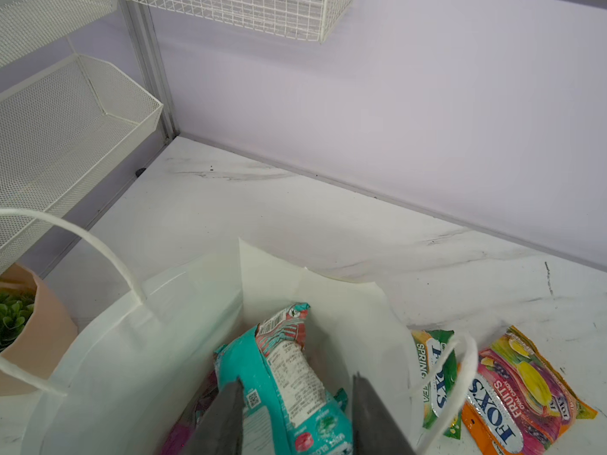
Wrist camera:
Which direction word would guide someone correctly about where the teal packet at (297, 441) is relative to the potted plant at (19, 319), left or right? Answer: right
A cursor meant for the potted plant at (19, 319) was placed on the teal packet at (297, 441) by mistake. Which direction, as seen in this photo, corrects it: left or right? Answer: left
